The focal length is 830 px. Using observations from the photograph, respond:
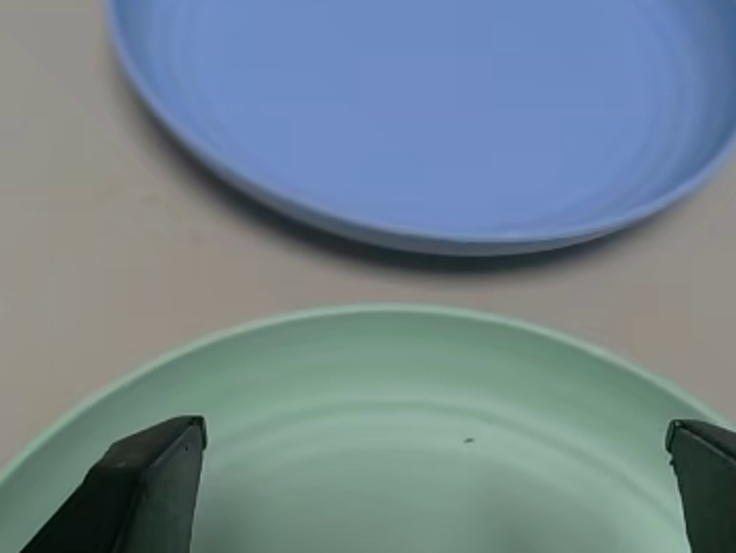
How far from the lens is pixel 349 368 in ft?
0.65

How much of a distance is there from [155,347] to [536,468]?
3.74 inches

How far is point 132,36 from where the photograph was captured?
232 millimetres

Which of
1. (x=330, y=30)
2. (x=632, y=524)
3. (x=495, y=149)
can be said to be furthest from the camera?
(x=330, y=30)

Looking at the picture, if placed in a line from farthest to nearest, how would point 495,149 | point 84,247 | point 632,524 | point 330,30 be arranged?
point 330,30 > point 495,149 > point 84,247 > point 632,524

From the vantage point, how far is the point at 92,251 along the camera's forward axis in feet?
0.69

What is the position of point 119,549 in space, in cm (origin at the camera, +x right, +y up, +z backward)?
(-2.6, -2.8, -8.2)

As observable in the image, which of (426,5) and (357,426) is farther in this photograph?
(426,5)

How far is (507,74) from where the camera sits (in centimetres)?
26.2

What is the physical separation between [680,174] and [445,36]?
89 mm

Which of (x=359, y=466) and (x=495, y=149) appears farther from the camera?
(x=495, y=149)

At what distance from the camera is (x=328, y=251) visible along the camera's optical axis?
0.22m

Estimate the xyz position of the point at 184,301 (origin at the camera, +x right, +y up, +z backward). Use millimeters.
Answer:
(-46, -7, -205)

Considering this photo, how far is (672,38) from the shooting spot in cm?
26.8

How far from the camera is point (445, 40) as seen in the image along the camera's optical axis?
0.27 metres

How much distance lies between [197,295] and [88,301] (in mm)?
27

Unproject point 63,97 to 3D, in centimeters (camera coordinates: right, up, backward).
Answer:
(-8.9, 5.2, -24.4)

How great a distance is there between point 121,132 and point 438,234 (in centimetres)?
10.0

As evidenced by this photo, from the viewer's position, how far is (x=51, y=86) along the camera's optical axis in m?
0.25

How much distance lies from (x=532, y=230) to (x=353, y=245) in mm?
48

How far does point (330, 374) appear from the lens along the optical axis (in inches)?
7.72

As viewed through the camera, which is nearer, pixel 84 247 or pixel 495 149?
pixel 84 247

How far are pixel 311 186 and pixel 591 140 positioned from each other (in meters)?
0.09
